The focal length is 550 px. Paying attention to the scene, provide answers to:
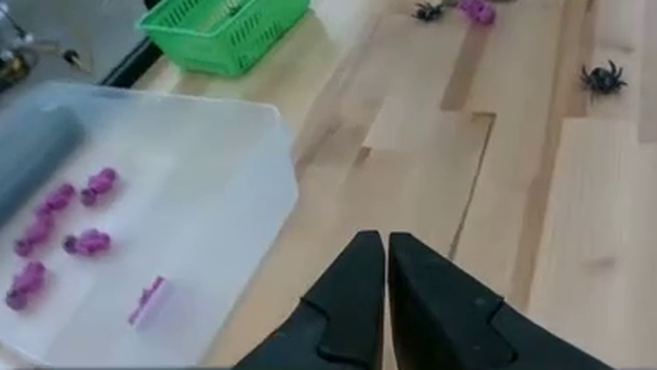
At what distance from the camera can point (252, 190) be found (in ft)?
1.060

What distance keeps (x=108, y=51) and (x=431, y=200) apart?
2.594 m

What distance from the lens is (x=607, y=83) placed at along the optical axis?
36.3cm

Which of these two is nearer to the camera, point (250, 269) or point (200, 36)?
point (250, 269)

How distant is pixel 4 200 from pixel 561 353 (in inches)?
18.83

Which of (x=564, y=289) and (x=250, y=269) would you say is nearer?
(x=564, y=289)

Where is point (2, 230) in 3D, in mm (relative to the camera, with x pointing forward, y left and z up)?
(435, 258, -36)

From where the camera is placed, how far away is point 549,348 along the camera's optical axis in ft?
0.206

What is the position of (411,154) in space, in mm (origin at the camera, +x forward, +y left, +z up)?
(372, -56, 21)

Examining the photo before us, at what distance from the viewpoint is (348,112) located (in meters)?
0.423

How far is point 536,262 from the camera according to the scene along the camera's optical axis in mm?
292

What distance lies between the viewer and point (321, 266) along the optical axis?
0.331 m

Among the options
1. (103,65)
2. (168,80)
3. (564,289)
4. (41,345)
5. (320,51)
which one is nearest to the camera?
(564,289)

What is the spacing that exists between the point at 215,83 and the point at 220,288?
0.805 feet

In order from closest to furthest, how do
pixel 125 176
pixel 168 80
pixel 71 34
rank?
pixel 125 176
pixel 168 80
pixel 71 34

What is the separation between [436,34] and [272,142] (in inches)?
8.16

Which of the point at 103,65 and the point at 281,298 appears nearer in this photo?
the point at 281,298

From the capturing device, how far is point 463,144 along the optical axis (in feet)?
1.202

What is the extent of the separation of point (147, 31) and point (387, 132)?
0.843ft

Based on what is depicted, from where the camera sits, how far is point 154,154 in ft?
1.475

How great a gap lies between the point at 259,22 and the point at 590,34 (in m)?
0.277

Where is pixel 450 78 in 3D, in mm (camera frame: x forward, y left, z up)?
(416, -93, 82)

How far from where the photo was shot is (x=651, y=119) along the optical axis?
335mm
